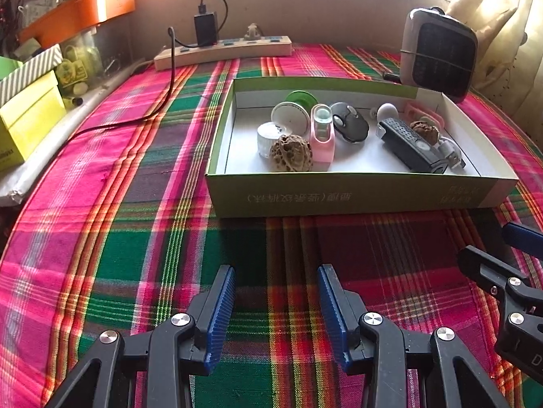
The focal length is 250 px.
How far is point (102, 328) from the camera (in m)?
0.104
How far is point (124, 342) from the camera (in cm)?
6.6
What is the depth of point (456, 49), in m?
0.216
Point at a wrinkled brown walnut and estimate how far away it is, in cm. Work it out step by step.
Pixel: (291, 152)
Edge pixels: (270, 153), (311, 153)
Size in the image = 311 - 270 = 41 px
Actual size ≈ 2.7 cm
Depth = focal length · actual size / size in the image = 250 · 2.7 / 41 = 16.5 cm
